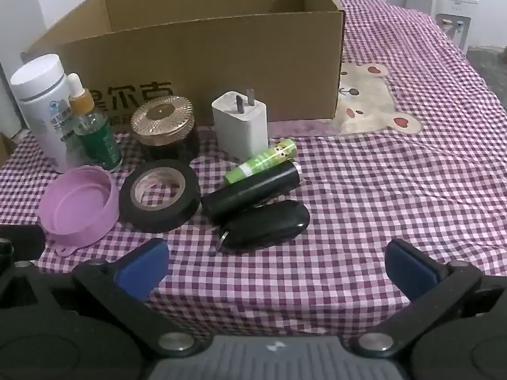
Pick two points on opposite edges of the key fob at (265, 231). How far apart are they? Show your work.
Real span ≈ 3.0 cm
Endpoints: (259, 206), (269, 246)
Span in pixels = √((269 - 259)² + (246 - 206)²) = 41 px
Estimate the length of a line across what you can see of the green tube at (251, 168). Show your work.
Real span ≈ 6.8 cm
Endpoints: (226, 183), (295, 144)
Span in pixels = √((295 - 226)² + (183 - 144)²) = 79 px
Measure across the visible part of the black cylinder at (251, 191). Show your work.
Real span ≈ 2.1 cm
Endpoints: (246, 178), (257, 203)
Span in pixels = √((257 - 246)² + (203 - 178)²) = 27 px
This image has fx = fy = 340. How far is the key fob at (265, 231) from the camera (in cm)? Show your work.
Depth = focal length · real span / span in pixels = 340 · 3.0 / 41 = 24.9 cm
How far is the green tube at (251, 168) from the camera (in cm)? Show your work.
Depth = focal length · real span / span in pixels = 340 · 6.8 / 79 = 29.3 cm
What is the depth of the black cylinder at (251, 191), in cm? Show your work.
Depth = focal length · real span / span in pixels = 340 · 2.1 / 27 = 26.4 cm
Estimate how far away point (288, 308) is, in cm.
21.9
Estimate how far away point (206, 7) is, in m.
0.440
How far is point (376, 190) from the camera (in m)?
0.282
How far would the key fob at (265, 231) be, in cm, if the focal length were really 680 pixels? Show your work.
Depth = focal length · real span / span in pixels = 680 · 3.0 / 41 = 49.8 cm
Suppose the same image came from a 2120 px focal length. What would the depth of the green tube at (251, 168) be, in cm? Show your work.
Depth = focal length · real span / span in pixels = 2120 · 6.8 / 79 = 182.5 cm
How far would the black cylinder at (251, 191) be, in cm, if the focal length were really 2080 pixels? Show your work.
Depth = focal length · real span / span in pixels = 2080 · 2.1 / 27 = 161.8 cm
